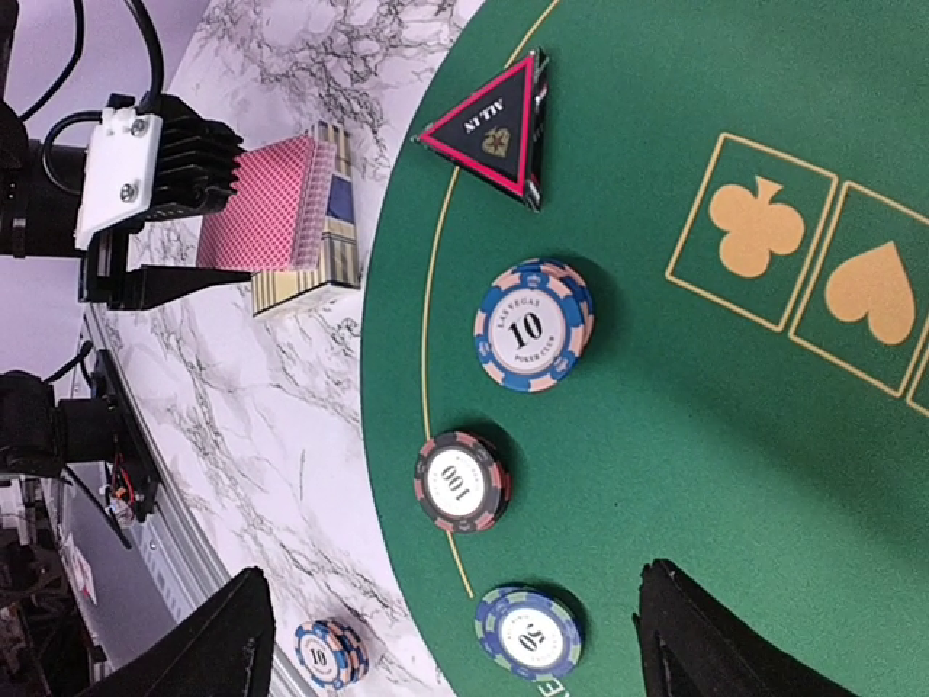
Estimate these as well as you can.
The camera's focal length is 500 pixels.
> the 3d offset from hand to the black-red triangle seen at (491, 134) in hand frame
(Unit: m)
That's 0.014 meters right, 0.081 meters up and 0.138 meters forward.
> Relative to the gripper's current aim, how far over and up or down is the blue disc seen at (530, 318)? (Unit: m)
Approximately 0.025 meters right and 0.024 meters up.
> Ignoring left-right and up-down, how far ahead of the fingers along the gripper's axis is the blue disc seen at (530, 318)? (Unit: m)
About 0.089 meters, forward only.
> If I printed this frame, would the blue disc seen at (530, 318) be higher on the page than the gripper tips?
Yes.
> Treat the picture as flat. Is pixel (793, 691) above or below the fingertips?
In the picture, pixel (793, 691) is below the fingertips.
